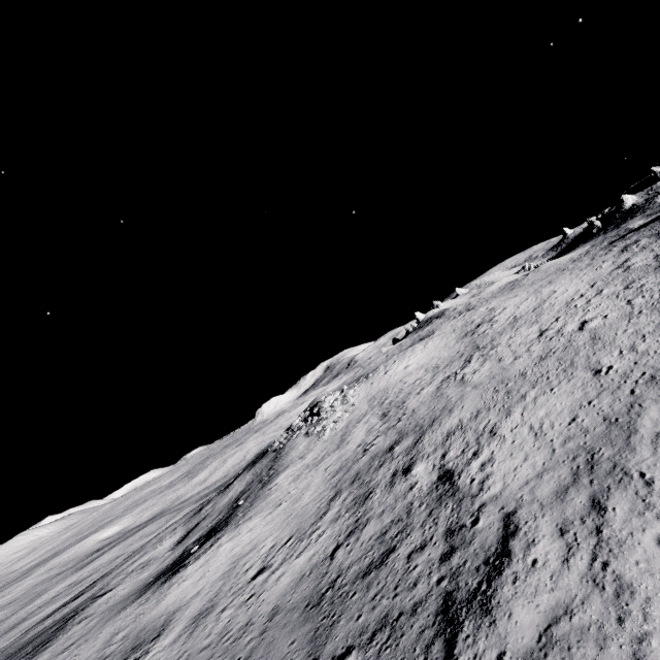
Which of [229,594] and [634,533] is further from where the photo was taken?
[229,594]

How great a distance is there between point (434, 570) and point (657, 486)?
7457 mm

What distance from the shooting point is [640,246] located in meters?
30.5

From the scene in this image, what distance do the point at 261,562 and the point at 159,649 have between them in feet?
19.5

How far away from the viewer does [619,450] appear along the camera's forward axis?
12.0 m

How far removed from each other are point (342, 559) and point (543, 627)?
932 centimetres

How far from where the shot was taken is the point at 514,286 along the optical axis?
53.6 metres

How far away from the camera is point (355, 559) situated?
1495 centimetres

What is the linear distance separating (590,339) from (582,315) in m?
4.95

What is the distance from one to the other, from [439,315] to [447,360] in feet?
127

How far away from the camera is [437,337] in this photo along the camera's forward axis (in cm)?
4297

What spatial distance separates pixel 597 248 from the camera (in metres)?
43.1

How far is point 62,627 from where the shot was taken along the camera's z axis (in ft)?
92.0

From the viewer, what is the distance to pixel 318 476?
26.9m

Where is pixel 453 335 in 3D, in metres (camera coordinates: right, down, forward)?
(15.17, 0.70, 40.62)

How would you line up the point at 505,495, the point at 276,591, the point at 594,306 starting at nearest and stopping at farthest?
1. the point at 505,495
2. the point at 276,591
3. the point at 594,306

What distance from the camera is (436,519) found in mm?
14383

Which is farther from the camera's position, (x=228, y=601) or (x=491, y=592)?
(x=228, y=601)

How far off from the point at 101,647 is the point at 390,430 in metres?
22.9

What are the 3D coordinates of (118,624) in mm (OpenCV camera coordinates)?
(-14058, 19531, 21891)

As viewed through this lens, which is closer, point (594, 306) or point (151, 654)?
point (151, 654)

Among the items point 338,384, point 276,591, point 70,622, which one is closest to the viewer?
point 276,591

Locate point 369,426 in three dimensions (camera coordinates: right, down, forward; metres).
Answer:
(3.61, 8.77, 30.02)
